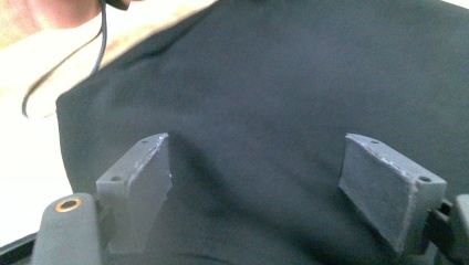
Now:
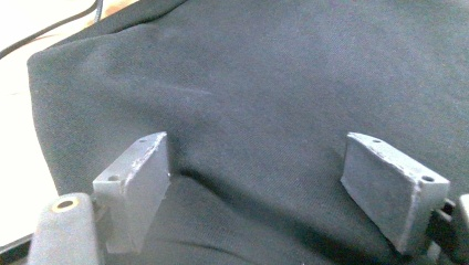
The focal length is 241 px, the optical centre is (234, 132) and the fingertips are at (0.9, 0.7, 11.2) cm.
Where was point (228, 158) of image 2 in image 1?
[225, 164]
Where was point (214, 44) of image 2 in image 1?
[209, 72]
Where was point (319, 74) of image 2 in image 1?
[306, 91]
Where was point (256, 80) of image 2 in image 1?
[246, 101]
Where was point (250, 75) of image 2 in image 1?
[242, 97]
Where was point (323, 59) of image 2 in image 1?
[310, 77]
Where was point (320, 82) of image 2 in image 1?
[307, 98]
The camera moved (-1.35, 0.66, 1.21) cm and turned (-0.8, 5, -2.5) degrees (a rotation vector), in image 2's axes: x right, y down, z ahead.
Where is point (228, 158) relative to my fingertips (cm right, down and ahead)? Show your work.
In image 1: (225, 164)
Lens distortion: small
Corrected for the turn = (225, 164) rotated by (0.8, -5, 2.5) degrees = (203, 160)
Shift in x = 203 − 228 = -25 px
Pixels from centre = 203 − 234 = -31 px
Depth = (focal length × move right − pixels from centre × move ahead) / shift = (241 × (-1.35) − (-31) × 1.21) / (-25) = (-325.35 − (-37.51)) / (-25) = -287.84 / (-25) = 11.5 cm
Right of the camera = (x − centre x) × depth / focal length = (228 − 234) × 11.5 / 241 = -0.3 cm
Down from the camera = (y − centre y) × depth / focal length = (158 − 132) × 11.5 / 241 = 1.2 cm
Offset = (right, down, depth) − fingertips = (-0.3, 1.2, 11.5) − (0.9, 0.7, 11.2) = (-1.2, 0.5, 0.3) cm
Between the fingers? yes
